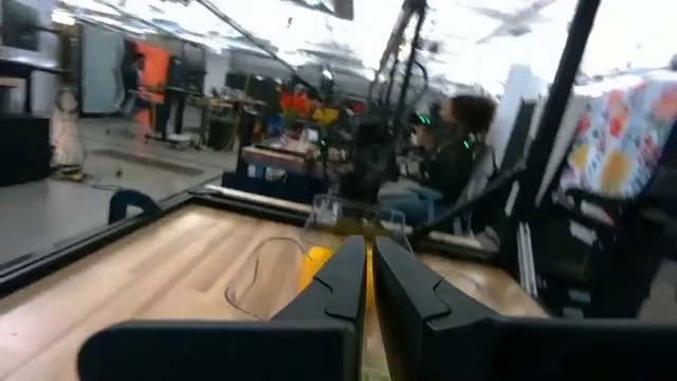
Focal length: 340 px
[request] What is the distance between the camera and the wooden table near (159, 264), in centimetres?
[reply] I'd say 50.1 centimetres.
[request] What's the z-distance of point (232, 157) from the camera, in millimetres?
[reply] The depth is 5675 millimetres.
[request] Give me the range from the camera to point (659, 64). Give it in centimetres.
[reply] 340.6 centimetres from the camera.
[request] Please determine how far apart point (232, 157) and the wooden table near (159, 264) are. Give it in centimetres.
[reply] Best guess: 544.2 centimetres.
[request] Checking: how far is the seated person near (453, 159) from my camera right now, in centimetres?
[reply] I'd say 200.6 centimetres.
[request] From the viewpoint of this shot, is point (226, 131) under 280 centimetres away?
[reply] No
